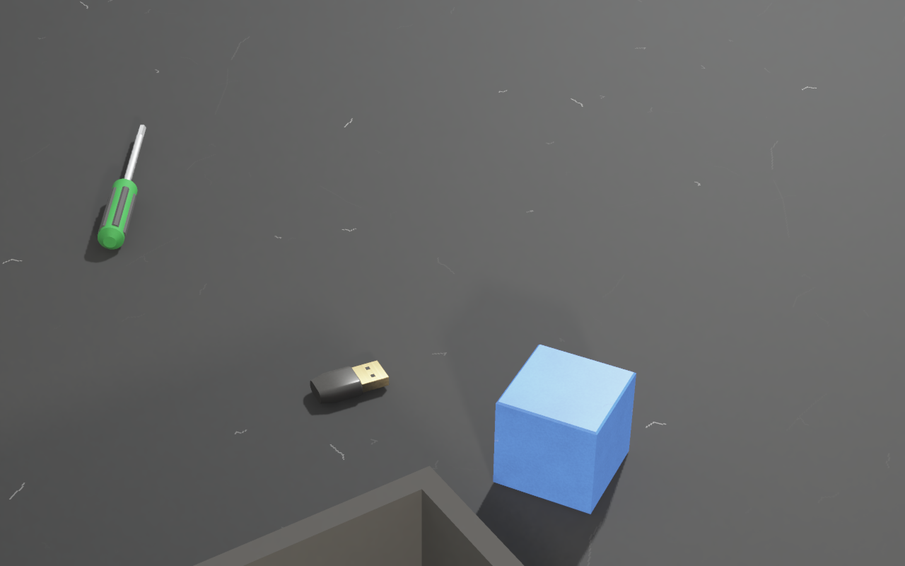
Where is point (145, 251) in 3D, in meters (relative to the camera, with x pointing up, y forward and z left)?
(0.014, 0.746, 0.139)

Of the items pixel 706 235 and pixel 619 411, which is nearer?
pixel 619 411

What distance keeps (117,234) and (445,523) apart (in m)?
0.296

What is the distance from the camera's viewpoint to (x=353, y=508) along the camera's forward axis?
19.76 inches

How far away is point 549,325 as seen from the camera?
27.73 inches

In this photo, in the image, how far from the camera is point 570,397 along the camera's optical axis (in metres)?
0.602

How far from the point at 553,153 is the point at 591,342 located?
0.155 metres

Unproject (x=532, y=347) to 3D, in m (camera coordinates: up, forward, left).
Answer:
(-0.027, 0.692, -0.033)

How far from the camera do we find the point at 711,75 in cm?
88.9

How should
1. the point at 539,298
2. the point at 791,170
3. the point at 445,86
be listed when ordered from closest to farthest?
the point at 539,298 → the point at 791,170 → the point at 445,86

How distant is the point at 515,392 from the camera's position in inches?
23.80

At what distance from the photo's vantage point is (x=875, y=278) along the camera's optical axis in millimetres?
735

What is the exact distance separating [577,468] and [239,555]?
6.20 inches

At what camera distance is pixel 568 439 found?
0.593 metres

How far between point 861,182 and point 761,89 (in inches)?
3.88

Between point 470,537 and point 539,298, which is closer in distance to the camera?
point 470,537

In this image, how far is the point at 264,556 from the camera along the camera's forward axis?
1.591 feet
